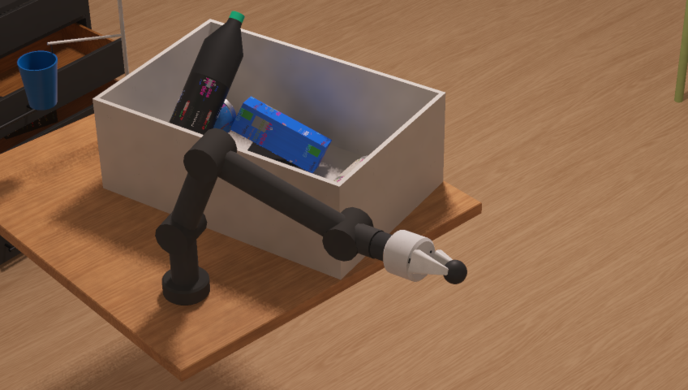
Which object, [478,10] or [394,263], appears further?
[478,10]

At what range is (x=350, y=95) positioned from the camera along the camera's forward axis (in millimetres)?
3416

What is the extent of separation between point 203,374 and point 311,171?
35.80 inches

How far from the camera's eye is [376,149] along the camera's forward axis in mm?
3105

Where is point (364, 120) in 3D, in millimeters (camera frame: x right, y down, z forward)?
(44, -159, 3429)

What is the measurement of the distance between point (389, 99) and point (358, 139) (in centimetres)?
14.7

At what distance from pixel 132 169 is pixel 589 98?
2.236 metres

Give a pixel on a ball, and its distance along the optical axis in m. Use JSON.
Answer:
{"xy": [455, 271], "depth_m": 2.770}

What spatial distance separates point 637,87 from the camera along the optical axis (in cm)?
522.1

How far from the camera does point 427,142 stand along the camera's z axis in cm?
327.6

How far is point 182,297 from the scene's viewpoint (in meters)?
3.053

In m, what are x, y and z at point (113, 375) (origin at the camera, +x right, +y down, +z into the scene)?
(-0.585, 0.459, 4.083)

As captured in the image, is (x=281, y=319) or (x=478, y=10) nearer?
(x=281, y=319)

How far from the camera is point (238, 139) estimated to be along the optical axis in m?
3.544

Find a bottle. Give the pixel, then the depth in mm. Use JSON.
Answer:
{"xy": [210, 77], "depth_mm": 3265}

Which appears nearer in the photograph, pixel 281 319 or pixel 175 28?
pixel 281 319

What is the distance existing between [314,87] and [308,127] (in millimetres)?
95

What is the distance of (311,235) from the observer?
10.208ft

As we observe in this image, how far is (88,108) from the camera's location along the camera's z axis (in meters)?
4.414
